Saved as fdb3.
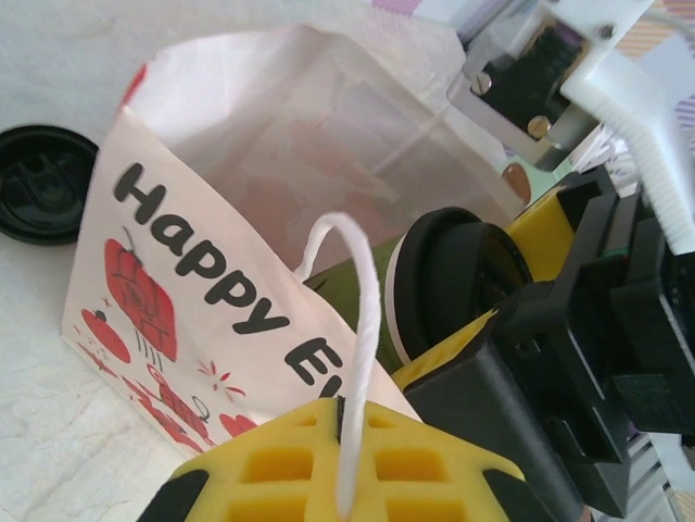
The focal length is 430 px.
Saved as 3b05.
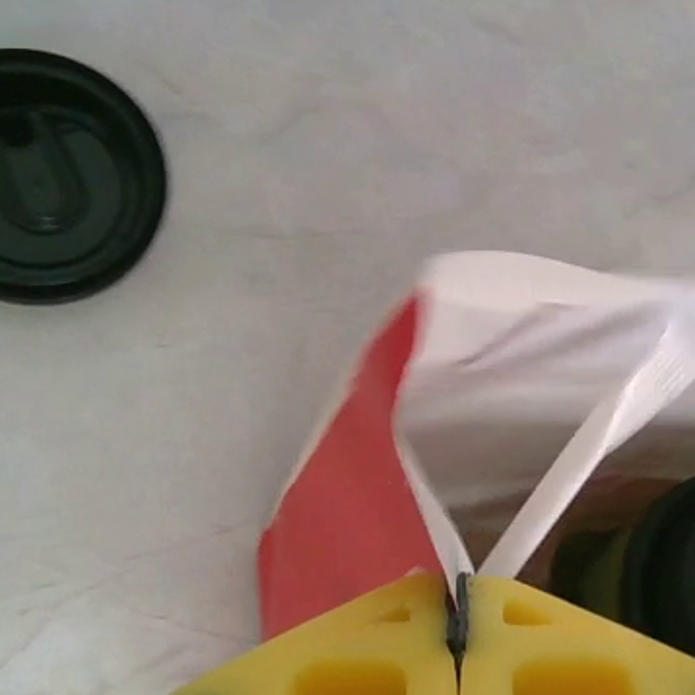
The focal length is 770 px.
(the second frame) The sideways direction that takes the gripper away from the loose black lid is right.
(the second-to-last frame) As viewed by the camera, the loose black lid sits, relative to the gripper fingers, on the left.
